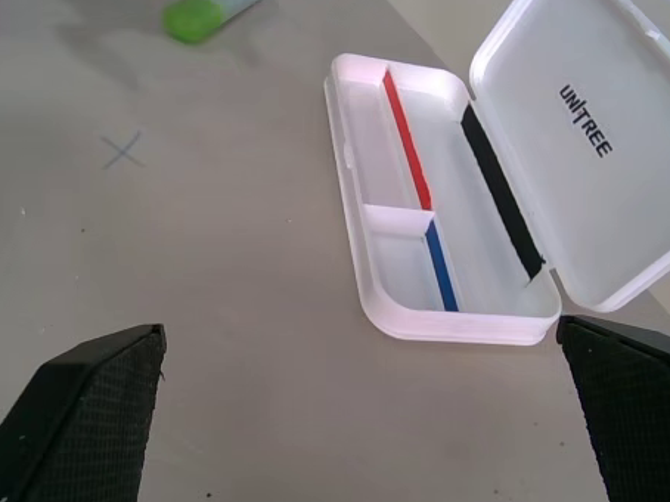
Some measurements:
Operator: Okay, the point at (320, 157) versus the point at (440, 359): which one's closer to the camera?
Robot: The point at (440, 359) is nearer the lens.
Operator: please estimate depth for the point at (592, 363)
Robot: It's about 9.2 centimetres away.
Operator: What is the distance between the camera and the point at (320, 77)?
Robot: I'd estimate 36.4 centimetres.
Operator: How far away does the point at (441, 120) sit from the point where this was shot?
Robot: Approximately 36.0 centimetres.
Operator: Distance of the point at (461, 93) from the lens?
Robot: I'd estimate 37.7 centimetres.
